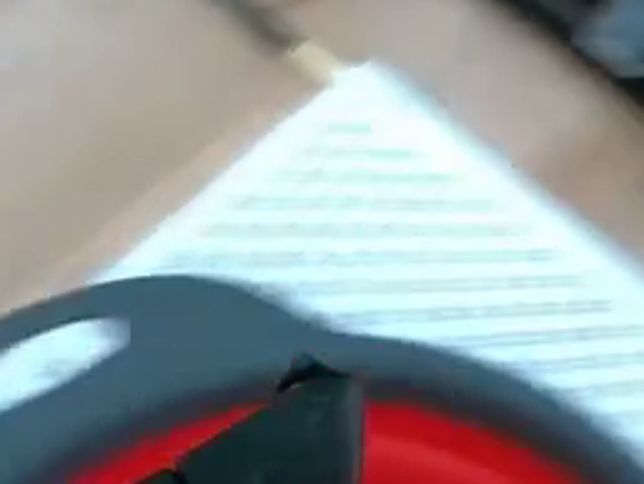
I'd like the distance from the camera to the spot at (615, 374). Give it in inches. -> 11.5 in.
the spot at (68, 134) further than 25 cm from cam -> Yes
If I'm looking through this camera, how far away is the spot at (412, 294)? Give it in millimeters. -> 293 mm or so.
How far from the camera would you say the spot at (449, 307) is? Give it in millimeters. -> The depth is 293 mm.
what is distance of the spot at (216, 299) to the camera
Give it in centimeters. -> Roughly 18.3 cm from the viewpoint.
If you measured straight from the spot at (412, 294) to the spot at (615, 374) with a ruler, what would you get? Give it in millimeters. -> It comes to 84 mm.
